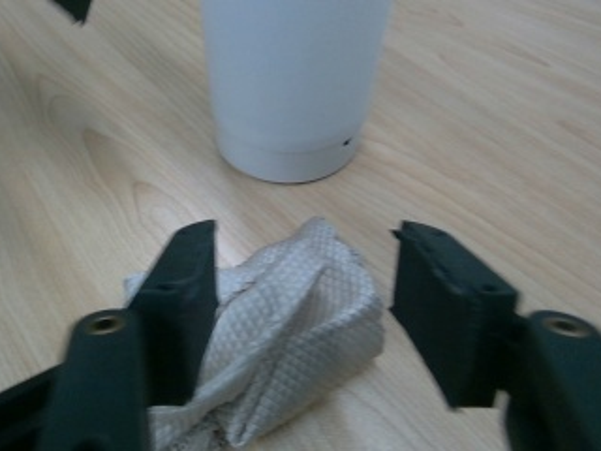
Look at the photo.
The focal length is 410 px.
The distance from the camera to the cloth at (288, 318) is 10.2 cm.
The distance from the camera to the cylinder at (297, 76) comes out to 16.7 cm.
In this photo, of point (160, 239) and point (446, 388), the more distant one is point (160, 239).
Point (44, 269) is at a depth of 17.4 cm.
